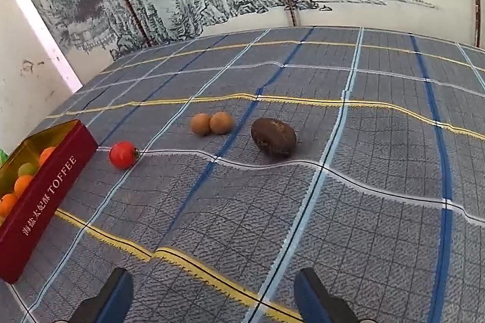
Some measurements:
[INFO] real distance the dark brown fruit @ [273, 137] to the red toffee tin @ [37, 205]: 27.0 cm.
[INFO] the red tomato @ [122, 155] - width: 3.3 cm.
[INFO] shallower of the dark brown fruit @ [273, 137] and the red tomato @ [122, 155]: The dark brown fruit.
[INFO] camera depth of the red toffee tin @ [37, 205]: 27.5 cm.
